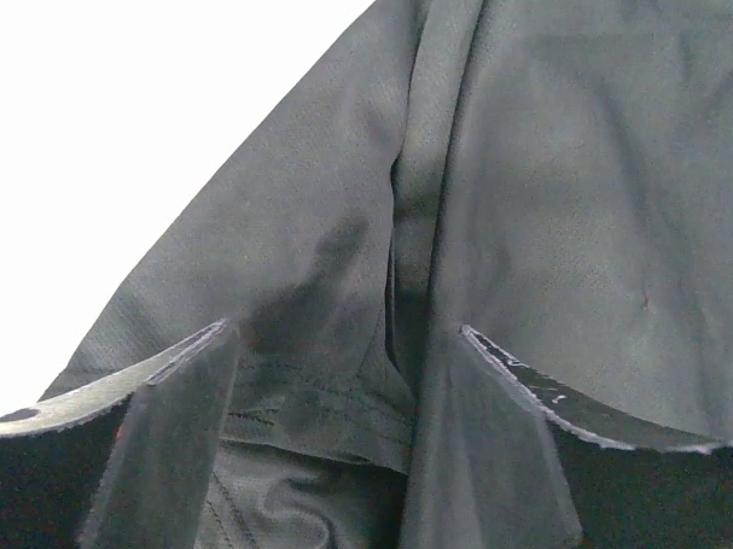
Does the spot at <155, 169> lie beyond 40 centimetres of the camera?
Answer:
no
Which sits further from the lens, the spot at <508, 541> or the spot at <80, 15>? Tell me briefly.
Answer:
My answer is the spot at <80, 15>.
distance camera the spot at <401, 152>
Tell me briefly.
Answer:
It's roughly 17.6 centimetres from the lens.
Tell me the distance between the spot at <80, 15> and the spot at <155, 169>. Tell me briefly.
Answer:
Somewhere around 5.6 centimetres.
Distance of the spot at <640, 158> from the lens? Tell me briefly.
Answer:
That's 18.8 centimetres.
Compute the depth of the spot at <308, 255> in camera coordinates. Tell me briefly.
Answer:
It's 16.6 centimetres away.
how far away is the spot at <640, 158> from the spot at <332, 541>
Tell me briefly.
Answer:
About 18.4 centimetres apart.
